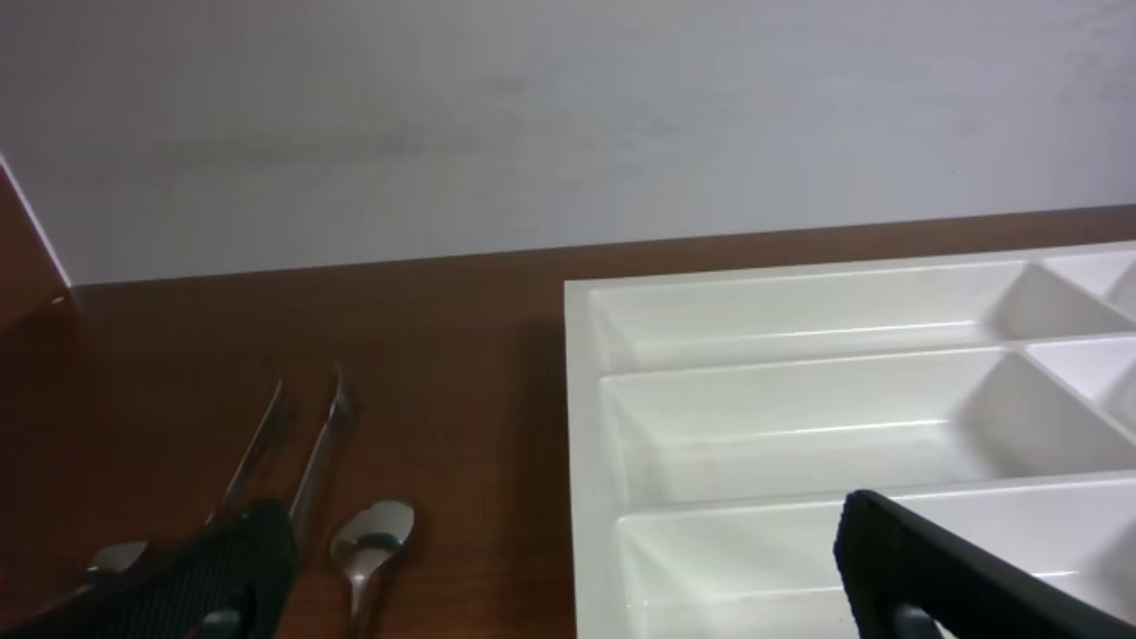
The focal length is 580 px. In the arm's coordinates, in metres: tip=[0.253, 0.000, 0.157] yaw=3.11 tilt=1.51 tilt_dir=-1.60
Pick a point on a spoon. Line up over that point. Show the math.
Spoon: at (373, 535)
Going straight down, the gripper lands: below the picture
Gap right in the picture ≈ -0.116 m
Gap up in the picture ≈ 0.142 m
Picture right, in the arm's axes = (cos(yaw), sin(yaw)) = (cos(3.11), sin(3.11)) = (-1.000, 0.032)
Picture up, in the arm's axes = (-sin(yaw), cos(yaw)) = (-0.032, -1.000)
Move = gap right × picture right + gap up × picture up = -0.116 × (-1.000, 0.032) + 0.142 × (-0.032, -1.000) = (0.111, -0.146) m
New position = tip + move = (0.253, 0.000) + (0.111, -0.146) = (0.364, -0.146) m
Distance to move = √(0.111² + (-0.146)²) = 0.183 m
Lined up before the move (within 0.02 m)? 0.183 ≥ 0.02, so no
